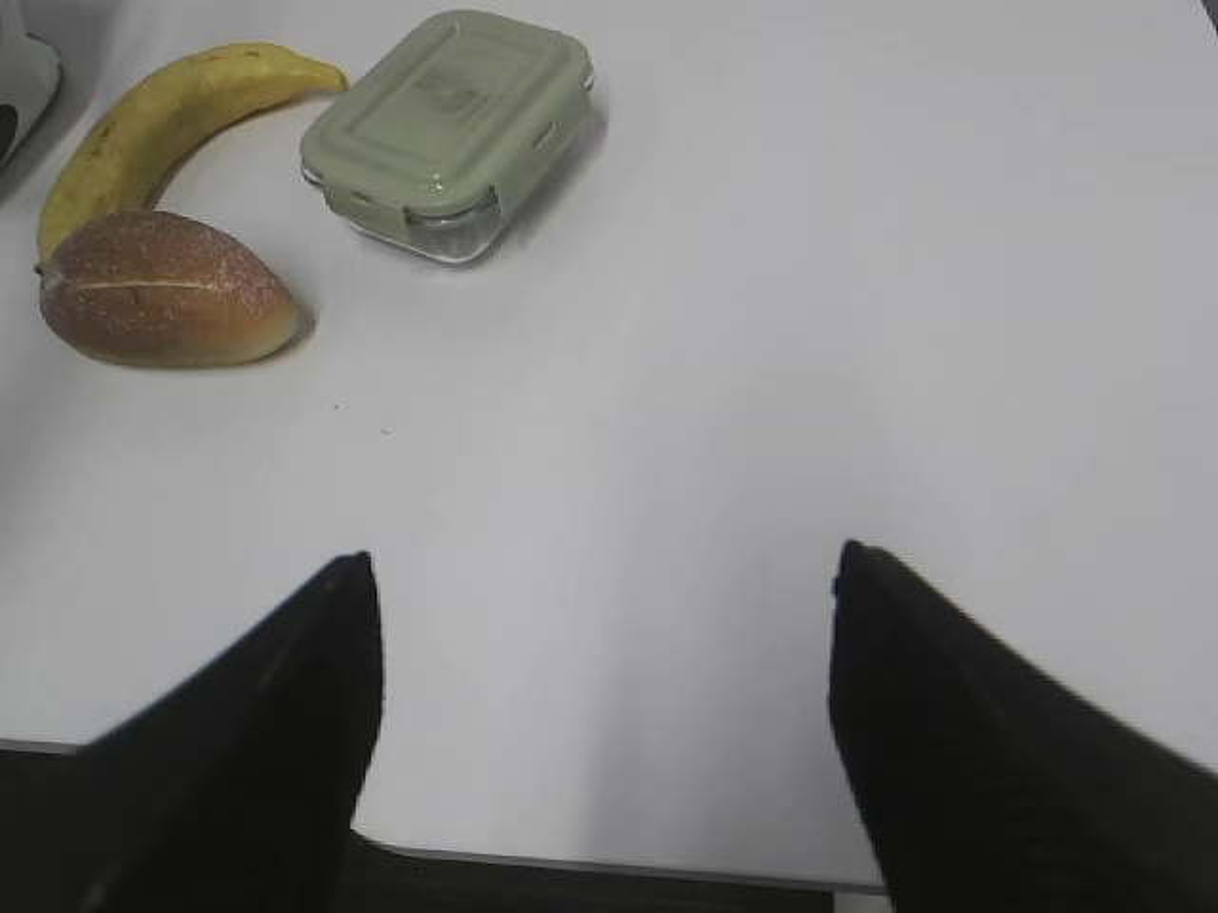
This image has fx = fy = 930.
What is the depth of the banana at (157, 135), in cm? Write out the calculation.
True size ≈ 15.7 cm
Opposite edges: (44, 205), (296, 51)
Apparent size = √((296 - 44)² + (205 - 51)²) = 295 px
Depth = focal length · true size / apparent size = 930 · 15.7 / 295 = 49.5 cm
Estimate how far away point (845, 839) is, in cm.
30.8
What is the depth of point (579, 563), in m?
0.369
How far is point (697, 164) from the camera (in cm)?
50.2
